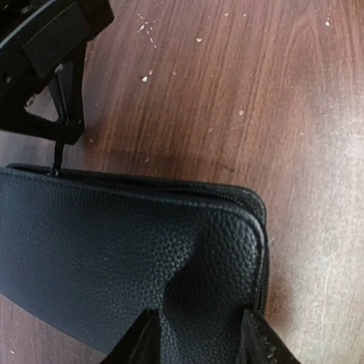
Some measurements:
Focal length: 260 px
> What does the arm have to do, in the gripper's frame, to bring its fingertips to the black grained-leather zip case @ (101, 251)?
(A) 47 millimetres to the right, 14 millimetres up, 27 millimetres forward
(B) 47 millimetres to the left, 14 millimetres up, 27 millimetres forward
(B)
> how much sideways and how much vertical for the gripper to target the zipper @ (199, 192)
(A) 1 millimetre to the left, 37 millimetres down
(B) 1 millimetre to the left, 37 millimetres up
(B)
